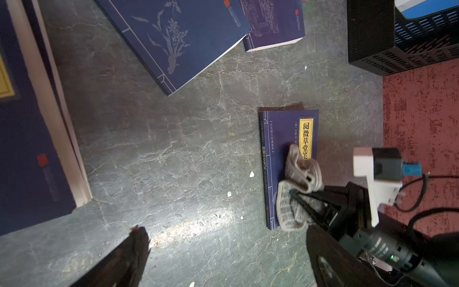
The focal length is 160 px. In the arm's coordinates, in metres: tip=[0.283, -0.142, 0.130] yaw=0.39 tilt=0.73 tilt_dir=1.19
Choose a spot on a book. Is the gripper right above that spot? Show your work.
Book: at (283, 129)
Spot straight below the gripper: (176, 189)
Gap right in the image ≈ 0.180 m
Gap up in the image ≈ 0.076 m
Image right, in the arm's axes = (cos(yaw), sin(yaw)) = (cos(0.39), sin(0.39)) = (0.925, 0.380)
Image up, in the arm's axes = (-sin(yaw), cos(yaw)) = (-0.380, 0.925)
Move = gap right * image right + gap up * image up = 0.180 * (0.925, 0.380) + 0.076 * (-0.380, 0.925) = (0.138, 0.139) m
Target = tip + move = (0.283, -0.142) + (0.138, 0.139) = (0.421, -0.003) m
Distance to move = sqrt(0.138^2 + 0.139^2) = 0.196 m
Lined up (within 0.02 m)? 0.196 >= 0.02, so no
